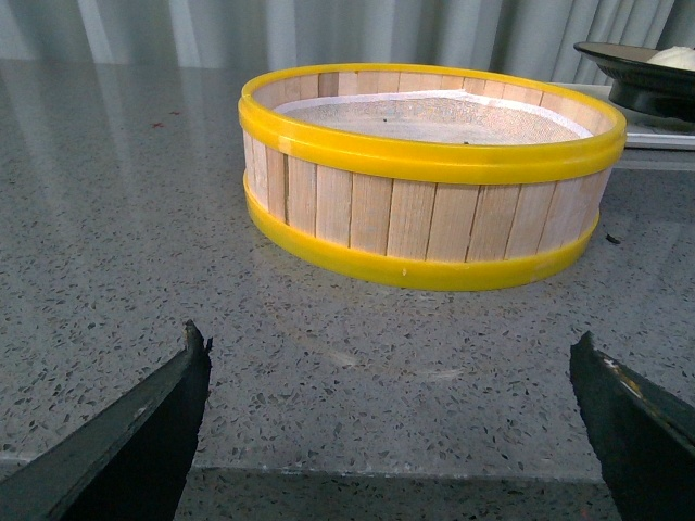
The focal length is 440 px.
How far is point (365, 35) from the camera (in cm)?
69.1
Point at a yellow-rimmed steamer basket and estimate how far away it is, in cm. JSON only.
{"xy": [387, 211], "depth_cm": 18.3}
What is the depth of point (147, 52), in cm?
71.5
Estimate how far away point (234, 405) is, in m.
0.141
